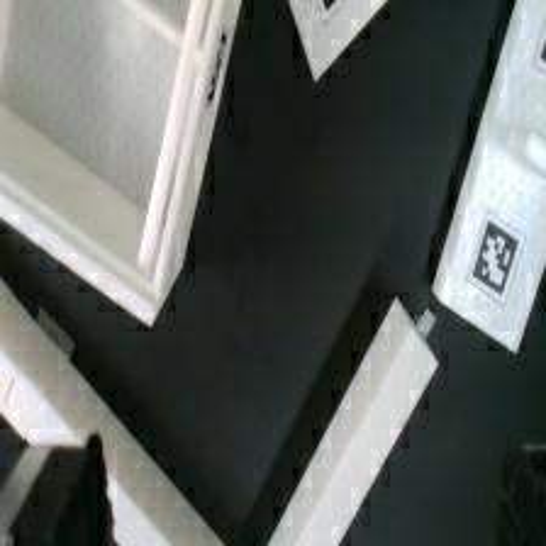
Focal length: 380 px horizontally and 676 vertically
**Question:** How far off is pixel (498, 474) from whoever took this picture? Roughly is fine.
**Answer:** I'd say 0.26 m.

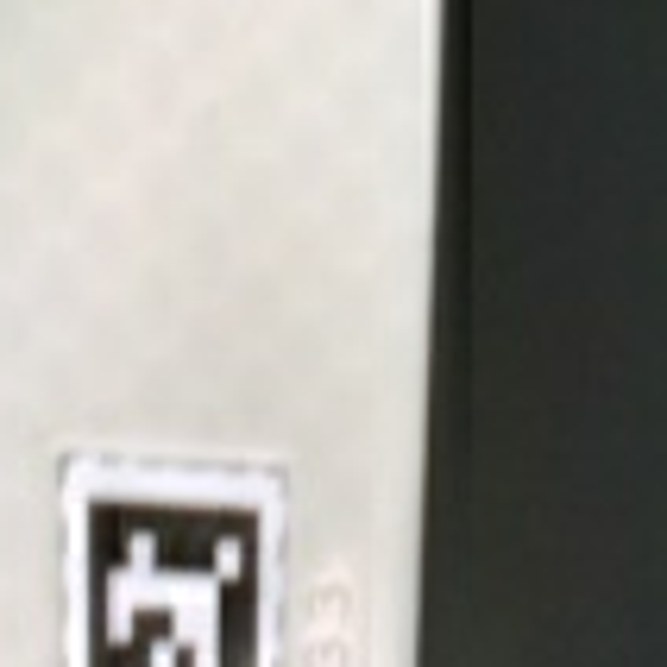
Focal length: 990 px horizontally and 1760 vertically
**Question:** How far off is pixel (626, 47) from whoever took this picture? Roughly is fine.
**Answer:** I'd say 0.14 m.

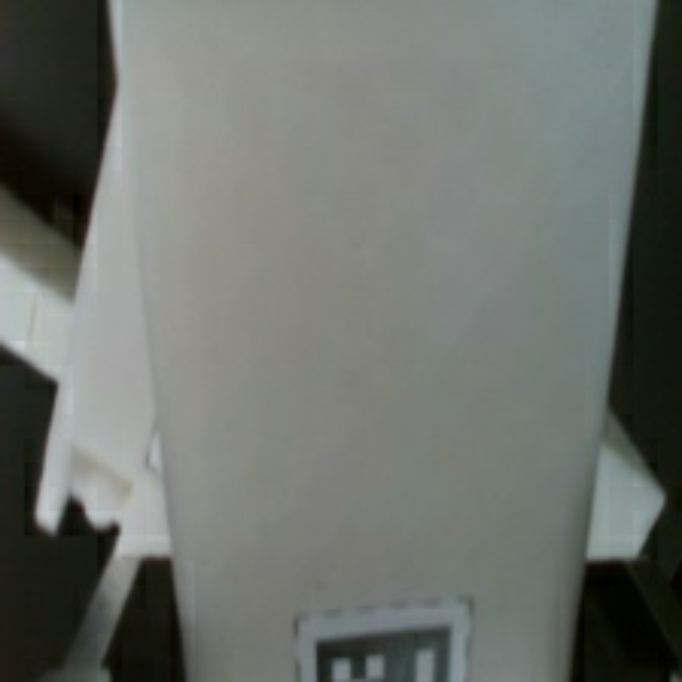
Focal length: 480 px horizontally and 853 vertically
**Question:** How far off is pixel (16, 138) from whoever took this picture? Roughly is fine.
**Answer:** I'd say 0.20 m.

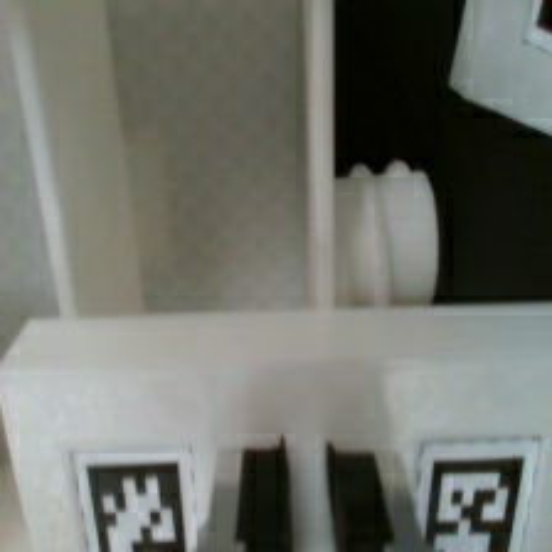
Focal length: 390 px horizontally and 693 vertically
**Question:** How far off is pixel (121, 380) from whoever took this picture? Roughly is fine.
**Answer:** I'd say 0.07 m.

